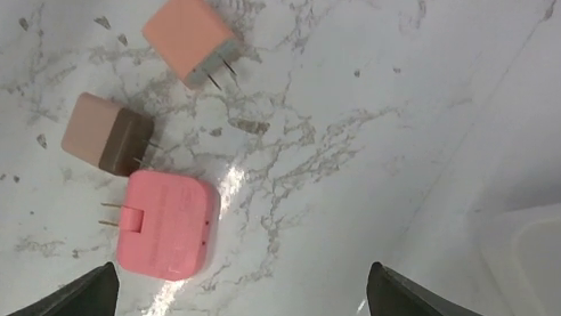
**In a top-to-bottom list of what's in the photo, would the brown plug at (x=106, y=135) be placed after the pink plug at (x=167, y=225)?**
No

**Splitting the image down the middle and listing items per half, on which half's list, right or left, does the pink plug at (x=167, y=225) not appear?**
Right

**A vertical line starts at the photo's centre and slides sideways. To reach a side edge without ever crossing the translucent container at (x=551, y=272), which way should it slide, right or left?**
Left

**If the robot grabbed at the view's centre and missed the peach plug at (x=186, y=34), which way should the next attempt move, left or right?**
Left

